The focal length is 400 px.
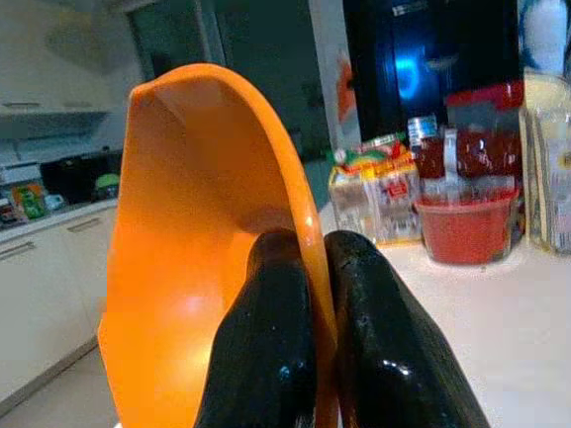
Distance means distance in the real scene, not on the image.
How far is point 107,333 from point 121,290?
0.97 inches

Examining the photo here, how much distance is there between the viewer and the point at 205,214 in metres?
0.189

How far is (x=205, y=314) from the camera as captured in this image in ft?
0.666

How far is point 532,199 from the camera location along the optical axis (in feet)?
1.697

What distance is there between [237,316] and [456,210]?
1.567 ft

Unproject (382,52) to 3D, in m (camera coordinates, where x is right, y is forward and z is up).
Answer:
(0.175, 0.726, 0.292)

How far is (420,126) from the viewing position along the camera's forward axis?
0.713m

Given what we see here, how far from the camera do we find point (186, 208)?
0.624 ft

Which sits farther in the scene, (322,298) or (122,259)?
(122,259)

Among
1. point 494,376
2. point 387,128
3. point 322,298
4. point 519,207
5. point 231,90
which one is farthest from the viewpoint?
point 387,128

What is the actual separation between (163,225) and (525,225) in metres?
0.519

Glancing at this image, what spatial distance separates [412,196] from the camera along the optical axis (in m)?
0.615

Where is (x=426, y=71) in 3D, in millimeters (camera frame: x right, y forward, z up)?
(247, 706, 251)

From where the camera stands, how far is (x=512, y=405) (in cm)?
27.7

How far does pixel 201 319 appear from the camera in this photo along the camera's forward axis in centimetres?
20.4

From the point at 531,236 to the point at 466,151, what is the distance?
0.143m

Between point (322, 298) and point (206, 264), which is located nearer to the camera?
point (322, 298)
